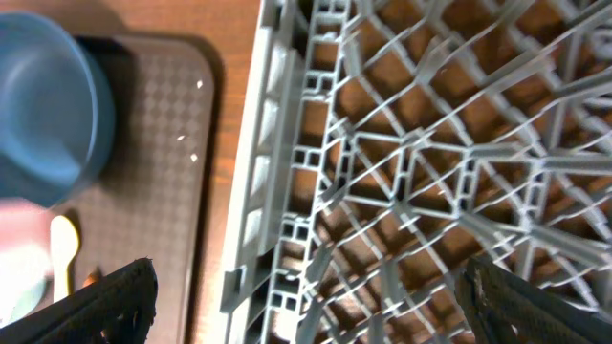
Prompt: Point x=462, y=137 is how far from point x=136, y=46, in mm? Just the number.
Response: 325

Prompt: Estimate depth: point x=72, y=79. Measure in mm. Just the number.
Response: 339

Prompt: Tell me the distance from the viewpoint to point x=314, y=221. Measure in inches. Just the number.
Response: 10.8

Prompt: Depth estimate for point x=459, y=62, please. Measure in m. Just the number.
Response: 0.250

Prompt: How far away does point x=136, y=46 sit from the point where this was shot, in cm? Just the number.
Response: 31.9

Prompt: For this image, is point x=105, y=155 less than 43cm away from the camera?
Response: yes

